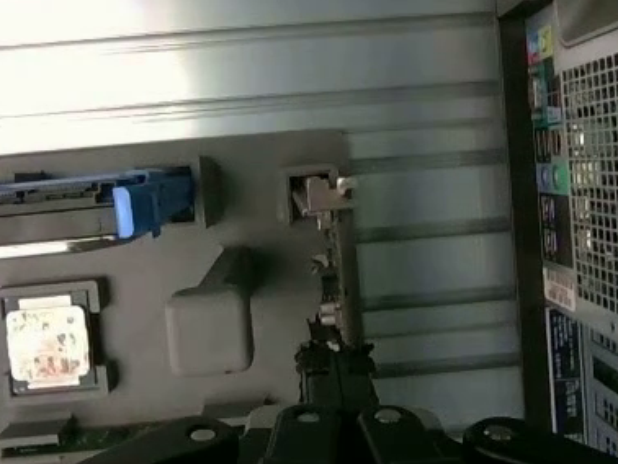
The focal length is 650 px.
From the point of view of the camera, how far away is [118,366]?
372 mm

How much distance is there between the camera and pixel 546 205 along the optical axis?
0.35 metres

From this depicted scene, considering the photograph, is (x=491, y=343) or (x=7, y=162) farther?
(x=491, y=343)

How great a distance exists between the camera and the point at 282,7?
0.36 meters

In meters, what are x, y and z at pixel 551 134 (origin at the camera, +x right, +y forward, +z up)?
(0.126, 0.332, 0.051)

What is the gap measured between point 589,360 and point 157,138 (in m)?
0.27

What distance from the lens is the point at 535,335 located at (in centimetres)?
36.7

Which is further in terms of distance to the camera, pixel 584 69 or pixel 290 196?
pixel 290 196

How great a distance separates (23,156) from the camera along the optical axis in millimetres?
364

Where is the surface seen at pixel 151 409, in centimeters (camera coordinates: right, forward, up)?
(-9.0, 37.5, -10.1)

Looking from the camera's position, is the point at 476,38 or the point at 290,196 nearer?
the point at 290,196

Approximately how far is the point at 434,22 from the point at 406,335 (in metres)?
0.18

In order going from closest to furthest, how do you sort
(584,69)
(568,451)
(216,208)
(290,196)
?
(568,451)
(584,69)
(290,196)
(216,208)

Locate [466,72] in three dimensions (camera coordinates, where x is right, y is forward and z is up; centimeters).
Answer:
(9.1, 36.6, 9.2)

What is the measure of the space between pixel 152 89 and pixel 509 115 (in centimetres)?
20.1

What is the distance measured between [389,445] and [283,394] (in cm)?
28.1

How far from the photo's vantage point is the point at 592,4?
0.28 meters

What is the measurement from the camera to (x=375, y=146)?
370 mm

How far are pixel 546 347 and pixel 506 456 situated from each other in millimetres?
286

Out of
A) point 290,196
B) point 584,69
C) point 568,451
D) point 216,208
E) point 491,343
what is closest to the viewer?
point 568,451

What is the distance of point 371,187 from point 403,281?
0.06 meters

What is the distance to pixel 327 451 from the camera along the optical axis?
0.10 m

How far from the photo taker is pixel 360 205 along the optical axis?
0.37m
